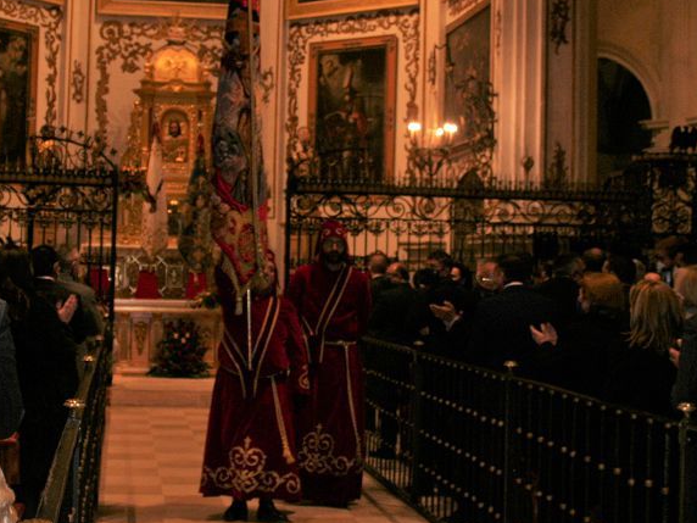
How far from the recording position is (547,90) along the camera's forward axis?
1591 cm

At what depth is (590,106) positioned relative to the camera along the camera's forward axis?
16.1 meters

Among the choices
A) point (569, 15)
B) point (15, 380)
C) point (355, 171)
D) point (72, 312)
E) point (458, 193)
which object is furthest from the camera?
point (355, 171)

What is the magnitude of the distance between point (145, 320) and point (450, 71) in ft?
24.2

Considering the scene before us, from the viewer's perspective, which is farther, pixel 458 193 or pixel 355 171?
pixel 355 171

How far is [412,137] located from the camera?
1894 centimetres

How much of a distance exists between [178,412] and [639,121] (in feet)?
50.8

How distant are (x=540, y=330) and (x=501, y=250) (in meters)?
8.54

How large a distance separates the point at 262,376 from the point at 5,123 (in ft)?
48.0

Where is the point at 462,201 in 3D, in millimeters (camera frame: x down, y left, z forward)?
(-821, -1557, 16382)

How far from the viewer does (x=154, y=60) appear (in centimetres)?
2100

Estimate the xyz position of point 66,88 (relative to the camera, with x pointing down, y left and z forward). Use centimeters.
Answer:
(-317, 517, 2142)

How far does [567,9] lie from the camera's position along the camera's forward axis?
1609cm

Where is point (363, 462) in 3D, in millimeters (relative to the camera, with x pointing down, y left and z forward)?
(1516, -112, 9040)

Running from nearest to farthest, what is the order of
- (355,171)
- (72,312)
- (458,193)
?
1. (72,312)
2. (458,193)
3. (355,171)

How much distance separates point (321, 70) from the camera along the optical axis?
21791 millimetres

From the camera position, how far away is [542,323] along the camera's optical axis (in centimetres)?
677

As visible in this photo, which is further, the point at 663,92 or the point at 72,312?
the point at 663,92

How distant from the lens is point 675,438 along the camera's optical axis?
5.01 meters

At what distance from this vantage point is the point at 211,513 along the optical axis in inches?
309

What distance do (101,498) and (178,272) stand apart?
7.79 m

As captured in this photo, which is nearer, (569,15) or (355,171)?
(569,15)

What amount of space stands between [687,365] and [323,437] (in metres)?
3.86
